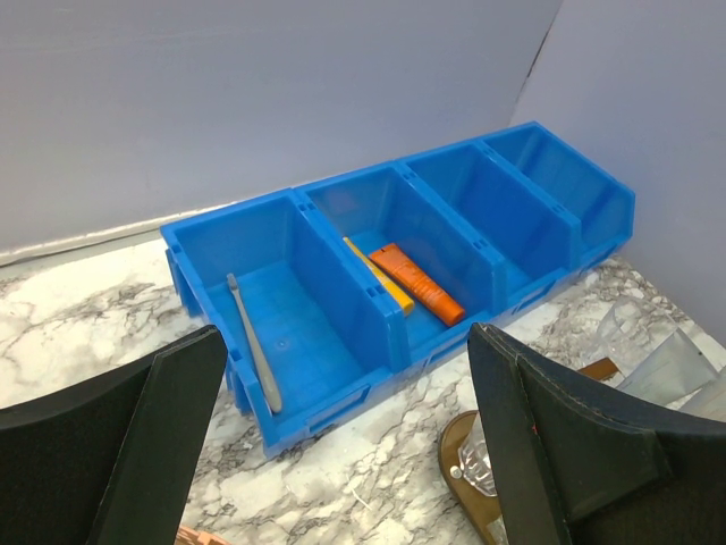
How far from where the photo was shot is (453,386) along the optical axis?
51.5 centimetres

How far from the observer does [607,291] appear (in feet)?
2.183

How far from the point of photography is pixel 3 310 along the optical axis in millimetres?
477

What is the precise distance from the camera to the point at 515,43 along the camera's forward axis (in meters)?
0.733

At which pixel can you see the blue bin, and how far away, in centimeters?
(380, 298), 43.5 centimeters

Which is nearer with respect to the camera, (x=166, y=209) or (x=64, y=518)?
(x=64, y=518)

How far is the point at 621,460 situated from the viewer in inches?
2.48

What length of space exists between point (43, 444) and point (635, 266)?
2.810 ft

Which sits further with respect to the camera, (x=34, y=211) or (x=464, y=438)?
(x=34, y=211)

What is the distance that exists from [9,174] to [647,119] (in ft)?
2.770

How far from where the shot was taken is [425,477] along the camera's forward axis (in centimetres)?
44.3

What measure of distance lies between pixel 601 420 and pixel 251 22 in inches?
21.42

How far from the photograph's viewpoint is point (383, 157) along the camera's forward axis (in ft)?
2.500

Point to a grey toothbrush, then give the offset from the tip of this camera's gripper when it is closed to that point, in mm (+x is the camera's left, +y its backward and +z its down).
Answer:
(255, 352), offset (115, -337, 62)

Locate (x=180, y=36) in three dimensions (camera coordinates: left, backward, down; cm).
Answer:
(19.5, -46.1, -25.3)

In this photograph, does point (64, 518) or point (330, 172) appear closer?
point (64, 518)

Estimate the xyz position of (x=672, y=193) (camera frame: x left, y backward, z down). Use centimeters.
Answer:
(-46.7, -67.4, -13.0)

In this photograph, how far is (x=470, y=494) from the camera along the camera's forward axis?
413mm

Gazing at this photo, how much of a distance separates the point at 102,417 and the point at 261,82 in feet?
1.784
